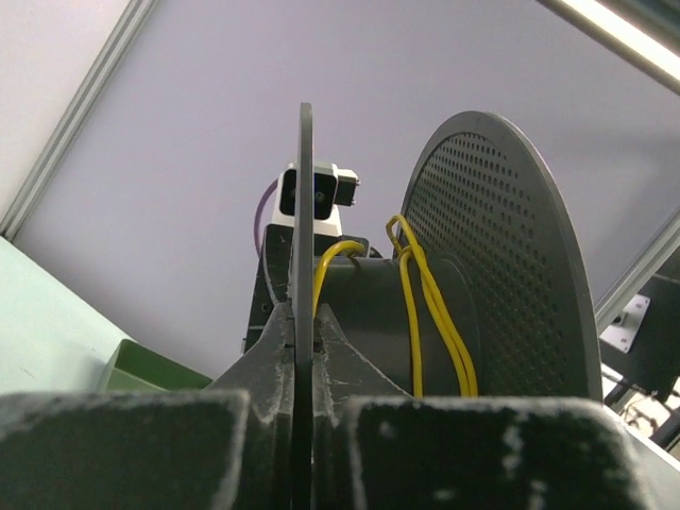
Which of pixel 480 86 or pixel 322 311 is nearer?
pixel 322 311

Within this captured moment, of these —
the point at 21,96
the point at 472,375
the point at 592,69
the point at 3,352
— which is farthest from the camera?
the point at 592,69

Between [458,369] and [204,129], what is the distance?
2.707 ft

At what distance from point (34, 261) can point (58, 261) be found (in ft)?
0.19

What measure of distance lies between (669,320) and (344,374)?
38.47 inches

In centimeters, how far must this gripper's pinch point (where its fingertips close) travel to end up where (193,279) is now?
80.2

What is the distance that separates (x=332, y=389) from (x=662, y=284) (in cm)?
99.0

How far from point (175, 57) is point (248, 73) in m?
0.15

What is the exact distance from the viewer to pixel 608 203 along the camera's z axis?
2.727ft

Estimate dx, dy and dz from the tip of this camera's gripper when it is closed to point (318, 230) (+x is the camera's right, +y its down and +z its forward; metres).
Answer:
(-0.006, -0.038, 0.205)

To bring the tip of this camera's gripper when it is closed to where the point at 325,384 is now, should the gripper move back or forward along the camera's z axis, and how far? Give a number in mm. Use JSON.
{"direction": "back", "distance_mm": 67}

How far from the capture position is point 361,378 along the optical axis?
0.280 ft

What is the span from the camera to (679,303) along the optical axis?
2.780 ft

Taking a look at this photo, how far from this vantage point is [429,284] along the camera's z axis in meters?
0.18

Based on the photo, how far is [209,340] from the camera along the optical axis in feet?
2.97

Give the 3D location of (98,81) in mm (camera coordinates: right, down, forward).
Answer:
(-473, -340, 860)

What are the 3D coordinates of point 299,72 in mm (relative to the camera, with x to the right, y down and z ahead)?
(-78, -341, 850)

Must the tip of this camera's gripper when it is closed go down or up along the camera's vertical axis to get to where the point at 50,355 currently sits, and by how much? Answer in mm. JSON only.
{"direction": "down", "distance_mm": 135}

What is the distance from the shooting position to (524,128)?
0.83 m

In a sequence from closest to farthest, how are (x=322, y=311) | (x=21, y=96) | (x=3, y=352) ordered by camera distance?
(x=322, y=311)
(x=3, y=352)
(x=21, y=96)

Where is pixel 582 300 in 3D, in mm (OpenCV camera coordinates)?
(55, 10, 107)

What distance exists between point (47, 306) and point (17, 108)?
0.35 meters

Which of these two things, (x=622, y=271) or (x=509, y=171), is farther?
(x=622, y=271)

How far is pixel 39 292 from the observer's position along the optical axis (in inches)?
30.97

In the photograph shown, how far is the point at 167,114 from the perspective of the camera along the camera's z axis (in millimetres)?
875

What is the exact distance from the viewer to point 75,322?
778mm

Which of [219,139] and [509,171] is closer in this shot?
[509,171]
